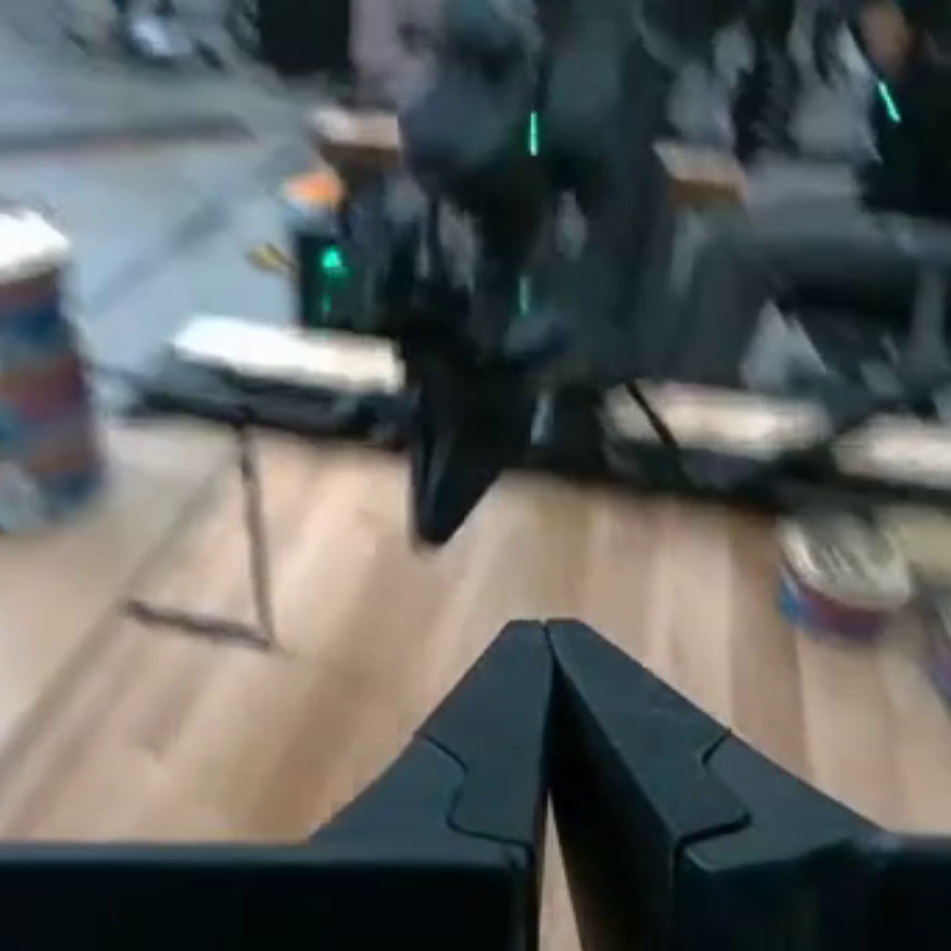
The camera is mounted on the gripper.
> Quick check: the carried tin located at x=843, y=568 wider than 0.03 m? (yes/no)
yes
> Looking at this photo, what's the depth of the carried tin located at x=843, y=568? Round it.
0.60 m
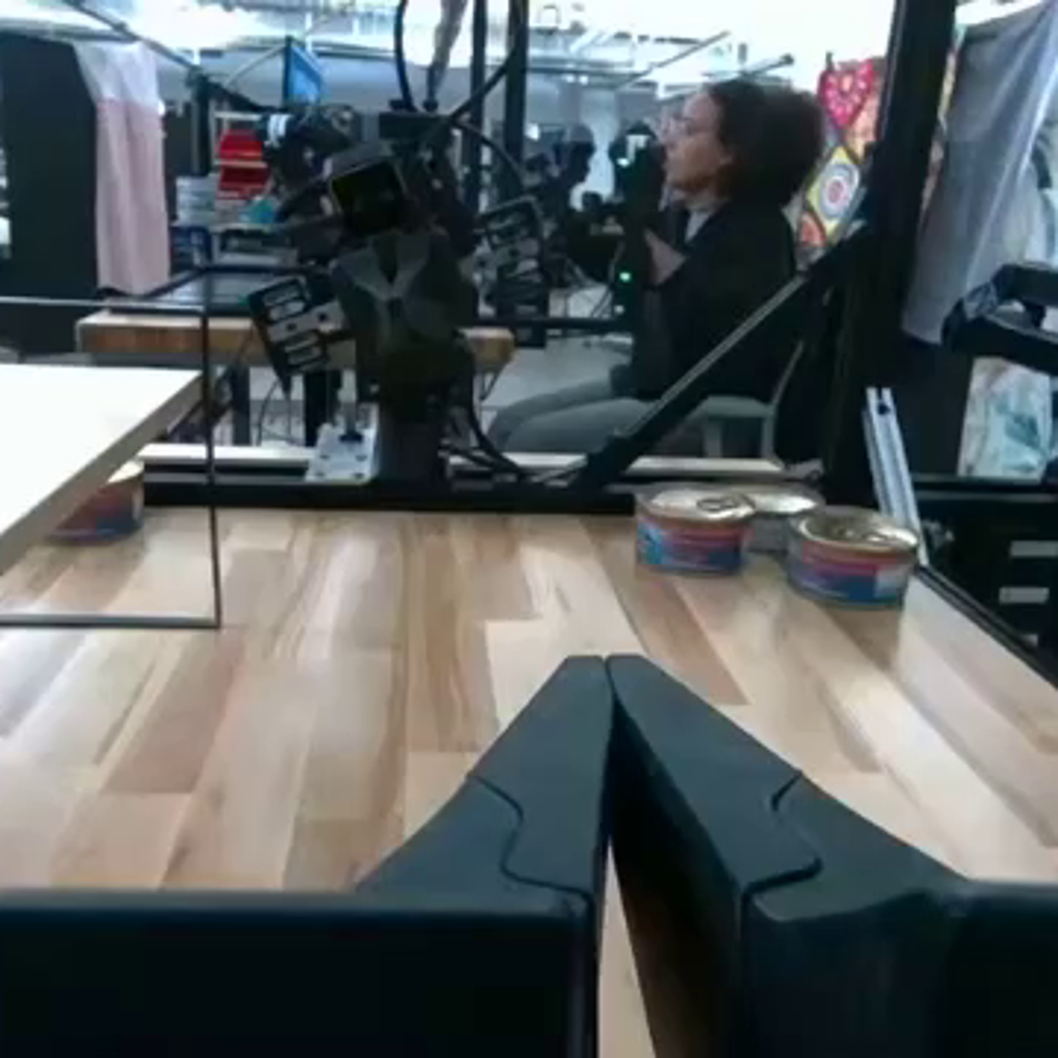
> Looking at this photo, what's the depth of the gold-lidded tin located at x=786, y=501? Round it.
0.73 m
